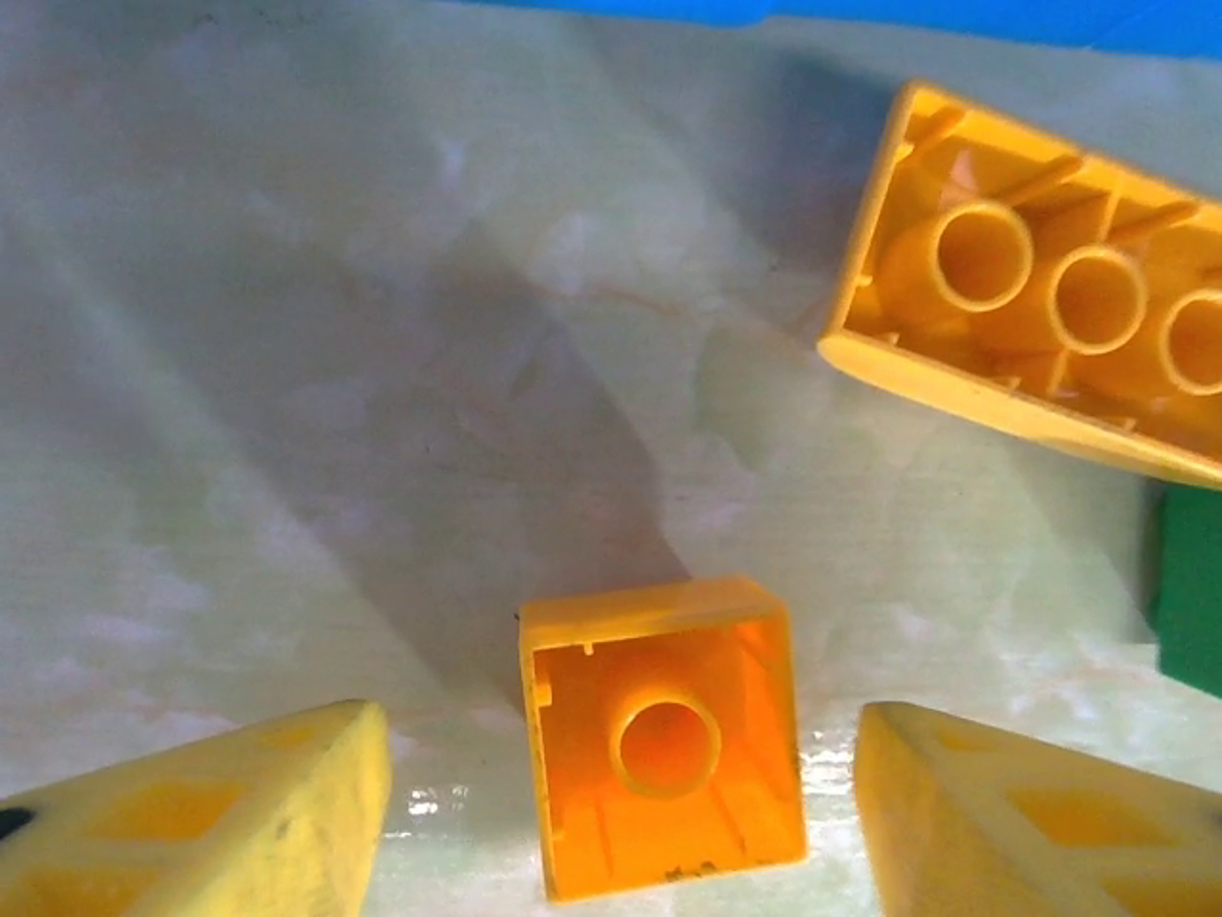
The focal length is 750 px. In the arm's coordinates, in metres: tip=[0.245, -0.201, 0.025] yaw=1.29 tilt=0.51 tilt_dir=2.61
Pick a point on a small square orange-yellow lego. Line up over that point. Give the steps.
Small square orange-yellow lego: at (659, 736)
Going straight down, the gripper lands at: (619, 692)
Gap right in the image: about 0.005 m
Gap up in the image: about -0.006 m
Image right, in the arm's axes = (cos(yaw), sin(yaw)) = (cos(1.29), sin(1.29)) = (0.277, 0.961)
Image up, in the arm's axes = (-sin(yaw), cos(yaw)) = (-0.961, 0.277)
Move = gap right * image right + gap up * image up = 0.005 * (0.277, 0.961) + (-0.006) * (-0.961, 0.277) = (0.007, 0.003) m
New position = tip + move = (0.245, -0.201) + (0.007, 0.003) = (0.252, -0.198) m
Length of the move = sqrt(0.007^2 + 0.003^2) = 0.008 m
Already lined up (within 0.02 m)? 0.008 < 0.02, so yes
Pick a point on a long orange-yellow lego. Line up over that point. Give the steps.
Long orange-yellow lego: at (1041, 287)
Going straight down, the gripper lands at: (619, 692)
Gap right in the image: about 0.050 m
Gap up in the image: about 0.051 m
Image right, in the arm's axes = (cos(yaw), sin(yaw)) = (cos(1.29), sin(1.29)) = (0.277, 0.961)
Image up, in the arm's axes = (-sin(yaw), cos(yaw)) = (-0.961, 0.277)
Move = gap right * image right + gap up * image up = 0.050 * (0.277, 0.961) + 0.051 * (-0.961, 0.277) = (-0.035, 0.062) m
New position = tip + move = (0.245, -0.201) + (-0.035, 0.062) = (0.210, -0.139) m
Length of the move = sqrt((-0.035)^2 + 0.062^2) = 0.071 m
Already lined up (within 0.02 m)? 0.071 >= 0.02, so no
